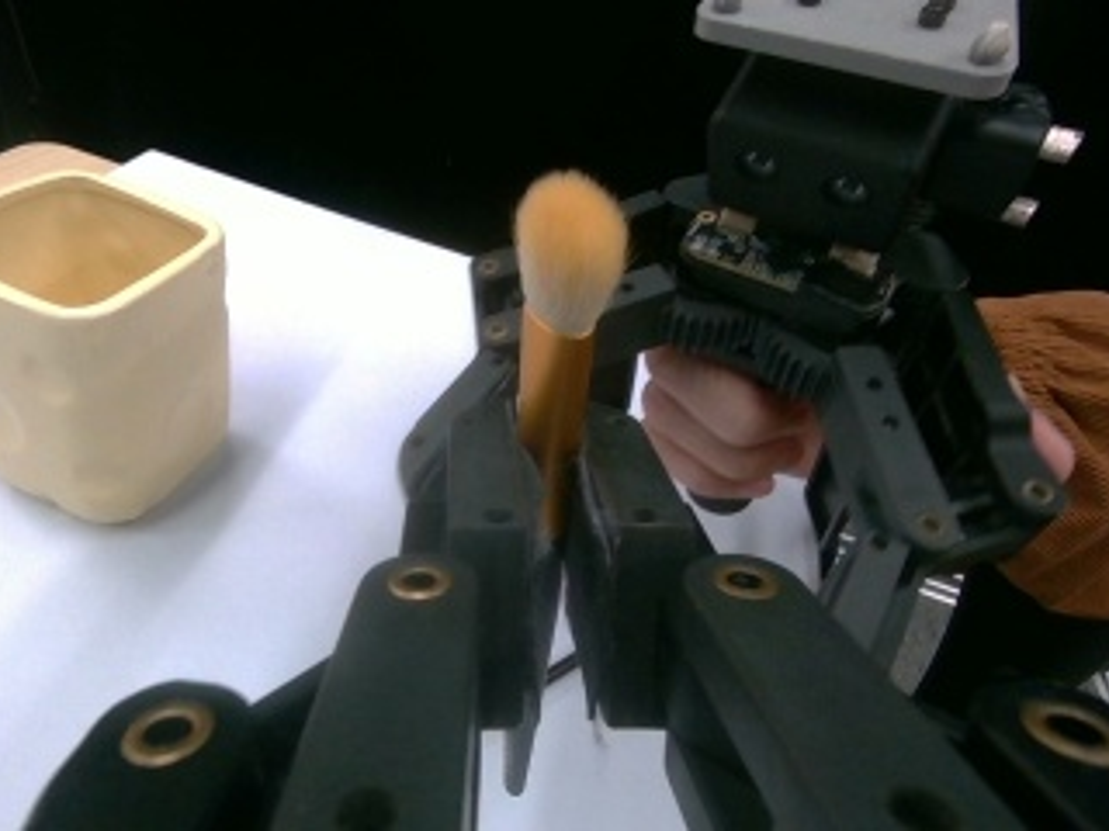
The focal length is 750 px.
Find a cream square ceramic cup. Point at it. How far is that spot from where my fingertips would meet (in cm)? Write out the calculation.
Where the fingertips would meet: at (537, 460), depth ≈ 11.2 cm
Cream square ceramic cup: at (67, 347), depth ≈ 24.0 cm
Forward = object depth - fingertip depth = 24.0 - 11.2 = 12.8 cm
Right of the fingertips ≈ -13.9 cm
Down from the fingertips ≈ -2.8 cm
Distance = √(forward² + right² + down²) = √(12.8² + (-13.9)² + (-2.8)²) = 19.1 cm
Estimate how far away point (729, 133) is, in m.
0.170
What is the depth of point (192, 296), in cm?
27.3
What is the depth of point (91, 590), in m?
0.285
